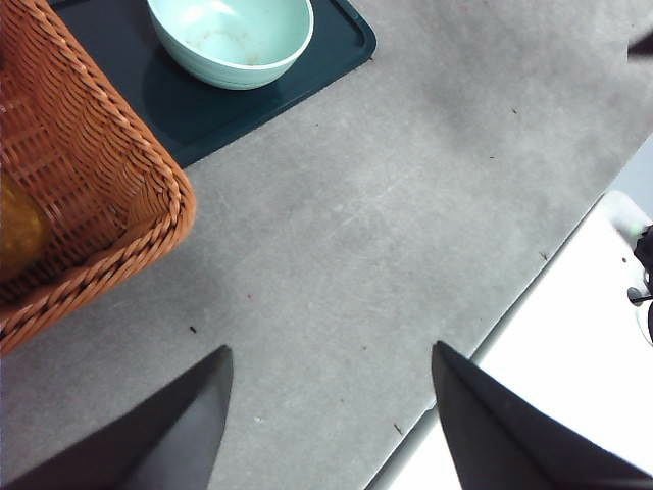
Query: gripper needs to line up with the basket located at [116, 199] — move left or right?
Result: left
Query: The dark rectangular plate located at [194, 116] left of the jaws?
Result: yes
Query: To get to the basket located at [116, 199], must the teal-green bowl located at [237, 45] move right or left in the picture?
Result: left
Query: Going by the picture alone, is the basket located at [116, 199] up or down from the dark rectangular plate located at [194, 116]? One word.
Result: down
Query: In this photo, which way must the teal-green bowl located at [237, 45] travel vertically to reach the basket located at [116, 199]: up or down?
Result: down
